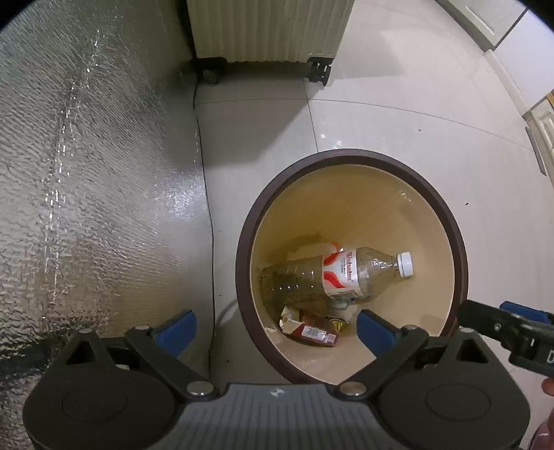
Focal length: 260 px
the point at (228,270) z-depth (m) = 0.469
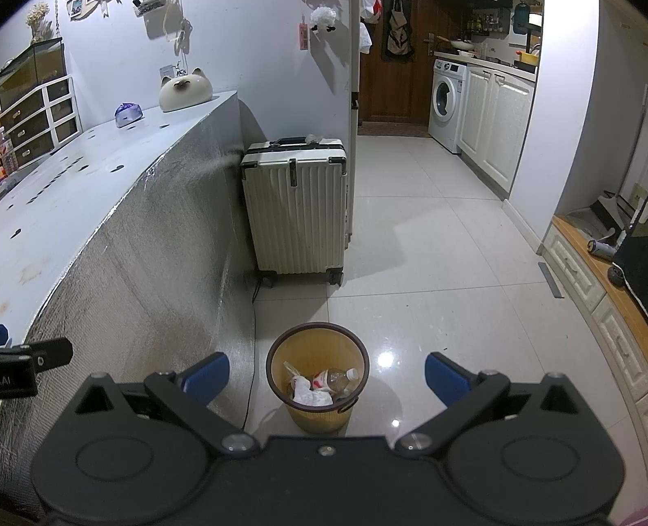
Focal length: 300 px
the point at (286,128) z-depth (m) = 1.041
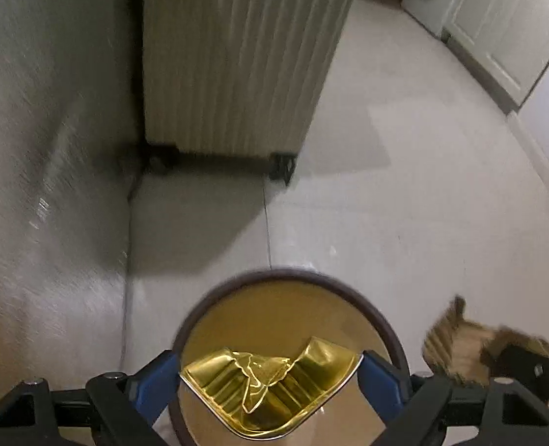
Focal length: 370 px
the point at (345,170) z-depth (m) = 0.919
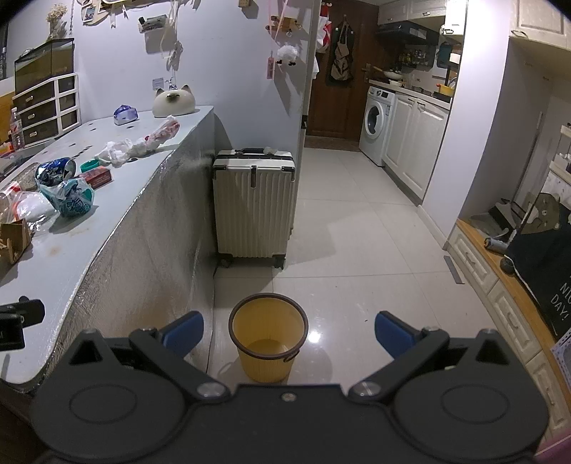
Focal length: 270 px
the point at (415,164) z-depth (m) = 1.950
